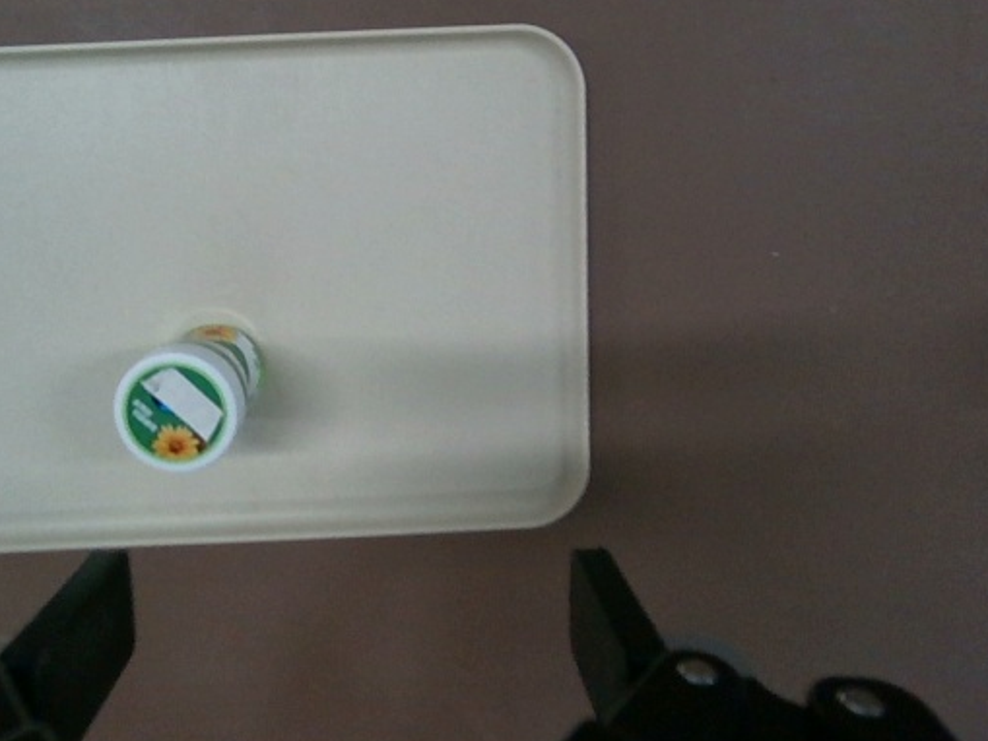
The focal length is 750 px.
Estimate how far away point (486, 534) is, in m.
0.425
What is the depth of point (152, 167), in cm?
39.1
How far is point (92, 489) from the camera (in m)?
0.415
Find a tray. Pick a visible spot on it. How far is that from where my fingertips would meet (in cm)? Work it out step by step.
Where the fingertips would meet: pixel (354, 555), depth ≈ 15.5 cm
Tray: pixel (363, 198), depth ≈ 39.6 cm
Forward = object depth - fingertip depth = 39.6 - 15.5 = 24.1 cm
Right of the fingertips ≈ -1.0 cm
Down from the fingertips ≈ -10.6 cm
Total distance = sqrt(forward^2 + right^2 + down^2) = sqrt(24.1^2 + (-1.0)^2 + (-10.6)^2) = 26.3 cm
